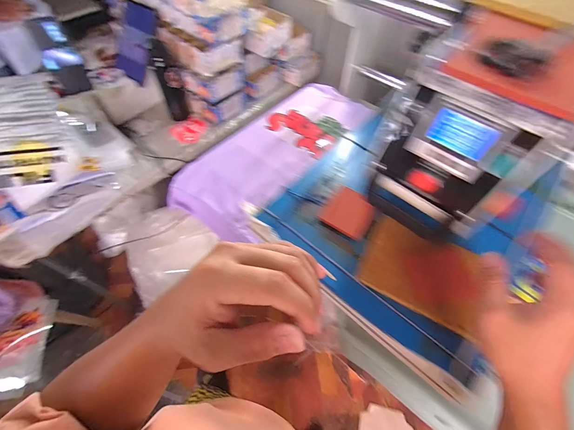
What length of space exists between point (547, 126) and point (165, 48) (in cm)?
102.8

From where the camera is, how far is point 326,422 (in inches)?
45.75

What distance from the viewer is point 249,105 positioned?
1.114m

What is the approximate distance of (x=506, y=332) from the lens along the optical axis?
9.35 inches

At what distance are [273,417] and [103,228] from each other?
1.401 metres

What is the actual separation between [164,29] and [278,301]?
1.127m

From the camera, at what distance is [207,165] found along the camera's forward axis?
27.78 inches

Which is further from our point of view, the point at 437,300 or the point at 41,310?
the point at 41,310

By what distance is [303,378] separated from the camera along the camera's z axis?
4.116 ft

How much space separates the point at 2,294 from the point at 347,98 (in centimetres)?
137.1

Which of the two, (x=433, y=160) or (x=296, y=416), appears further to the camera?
(x=296, y=416)

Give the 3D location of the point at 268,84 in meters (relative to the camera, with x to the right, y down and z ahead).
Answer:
(-0.081, -0.560, 1.126)

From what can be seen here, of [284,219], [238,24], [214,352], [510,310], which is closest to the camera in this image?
[214,352]

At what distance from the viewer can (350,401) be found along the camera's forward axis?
1.192 meters

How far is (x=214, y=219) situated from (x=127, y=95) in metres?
0.724

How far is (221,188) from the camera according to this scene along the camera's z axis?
0.672 metres

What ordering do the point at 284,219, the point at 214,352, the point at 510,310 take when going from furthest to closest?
the point at 284,219
the point at 510,310
the point at 214,352

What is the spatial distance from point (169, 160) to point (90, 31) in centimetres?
127.9

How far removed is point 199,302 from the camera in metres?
0.164

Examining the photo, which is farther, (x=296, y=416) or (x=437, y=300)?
(x=296, y=416)

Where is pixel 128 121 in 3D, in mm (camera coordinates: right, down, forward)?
(-628, -372, 1043)

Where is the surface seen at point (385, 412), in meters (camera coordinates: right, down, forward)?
(0.453, 0.908, 1.207)

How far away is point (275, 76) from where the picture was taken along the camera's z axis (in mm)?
1129
